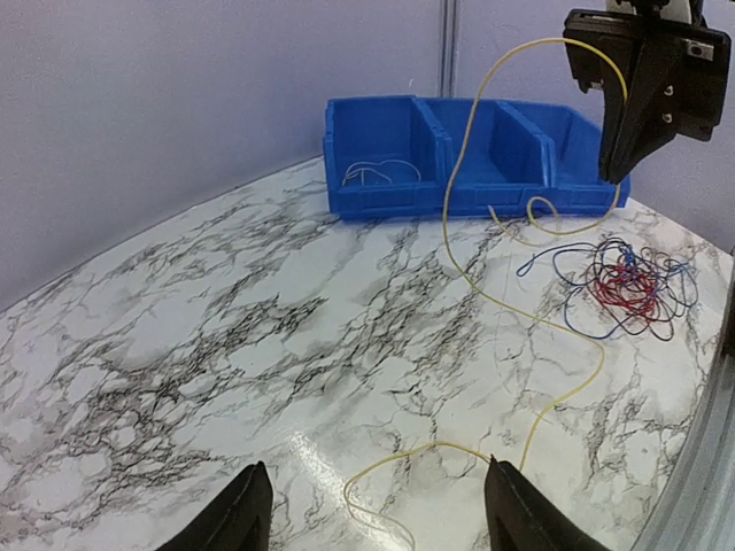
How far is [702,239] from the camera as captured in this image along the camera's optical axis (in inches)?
19.84

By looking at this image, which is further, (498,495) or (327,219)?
(327,219)

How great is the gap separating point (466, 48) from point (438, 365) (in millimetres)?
757

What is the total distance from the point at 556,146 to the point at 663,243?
0.28 meters

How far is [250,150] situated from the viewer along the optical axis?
0.63 m

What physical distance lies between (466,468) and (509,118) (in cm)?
53.0

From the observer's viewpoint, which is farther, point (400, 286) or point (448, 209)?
point (448, 209)

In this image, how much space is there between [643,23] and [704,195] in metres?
0.58

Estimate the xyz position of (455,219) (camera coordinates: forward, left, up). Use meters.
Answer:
(0.532, -0.113, 0.089)

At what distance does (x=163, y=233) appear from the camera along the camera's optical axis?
0.53 meters

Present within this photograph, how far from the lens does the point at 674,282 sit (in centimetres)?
42.7

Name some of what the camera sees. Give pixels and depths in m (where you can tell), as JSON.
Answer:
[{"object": "yellow cable", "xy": [446, 230]}, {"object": "pale strand", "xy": [366, 167]}, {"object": "marble tabletop", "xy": [172, 367], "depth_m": 0.352}, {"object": "blue bin", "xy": [379, 201], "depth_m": 0.493}]

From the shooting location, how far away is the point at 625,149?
0.504 ft

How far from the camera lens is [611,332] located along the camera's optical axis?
0.37 m

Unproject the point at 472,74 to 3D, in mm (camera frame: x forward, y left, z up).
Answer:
(793, -227, 486)

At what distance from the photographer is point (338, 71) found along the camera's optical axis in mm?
659

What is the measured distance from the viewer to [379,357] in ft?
1.19

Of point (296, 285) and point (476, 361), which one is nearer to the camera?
point (476, 361)
